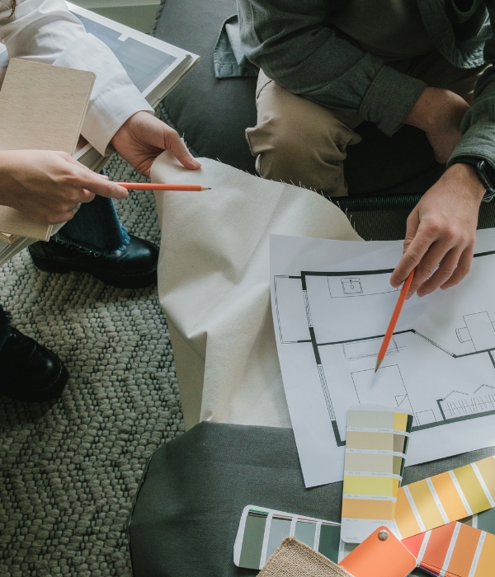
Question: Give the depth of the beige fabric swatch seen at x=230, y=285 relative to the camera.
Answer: 939 mm

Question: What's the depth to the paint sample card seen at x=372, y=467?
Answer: 842 mm

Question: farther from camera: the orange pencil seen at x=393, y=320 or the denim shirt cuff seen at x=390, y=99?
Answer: The denim shirt cuff

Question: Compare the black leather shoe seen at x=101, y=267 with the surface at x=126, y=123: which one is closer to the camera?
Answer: The surface at x=126, y=123

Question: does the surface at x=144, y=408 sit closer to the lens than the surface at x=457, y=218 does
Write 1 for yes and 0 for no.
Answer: 0

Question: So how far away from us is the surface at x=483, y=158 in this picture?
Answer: 935 mm

